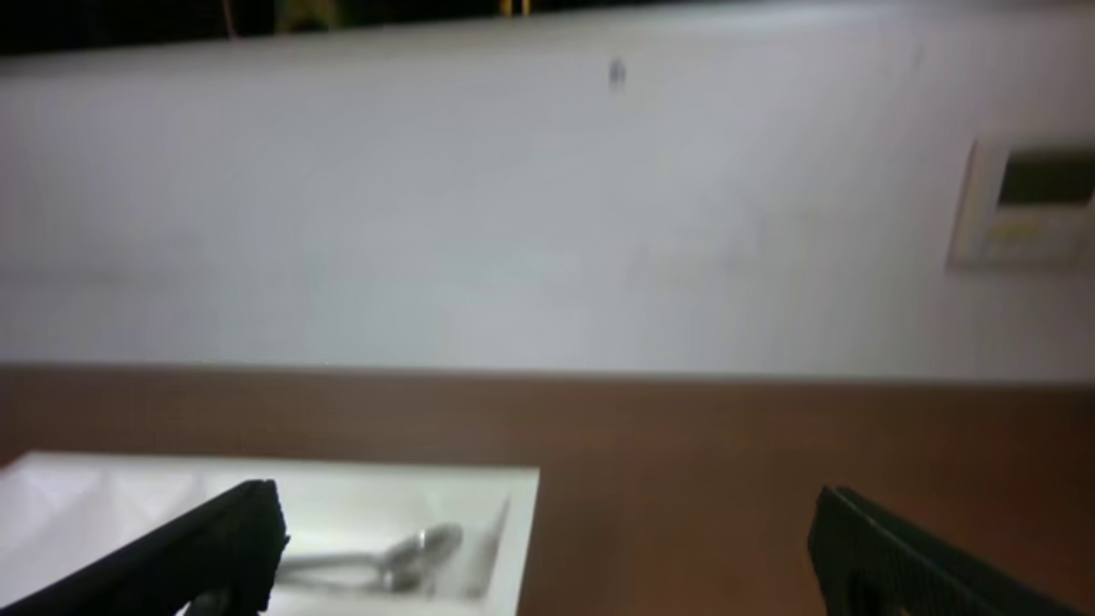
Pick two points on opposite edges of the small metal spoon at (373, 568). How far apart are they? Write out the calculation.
True span ≈ 10.7 cm
Edge pixels: (303, 584), (453, 552)
Span in pixels = √((453 − 303)² + (584 − 552)²) = 153 px
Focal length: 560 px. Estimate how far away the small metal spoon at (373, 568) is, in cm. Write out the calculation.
Depth = focal length × true span / span in pixels = 560 × 10.7 / 153 = 39.2 cm
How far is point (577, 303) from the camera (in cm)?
64.2
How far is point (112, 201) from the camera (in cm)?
67.8
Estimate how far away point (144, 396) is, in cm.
66.2
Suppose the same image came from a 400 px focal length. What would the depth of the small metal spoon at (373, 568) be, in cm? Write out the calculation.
Depth = focal length × true span / span in pixels = 400 × 10.7 / 153 = 28.0 cm
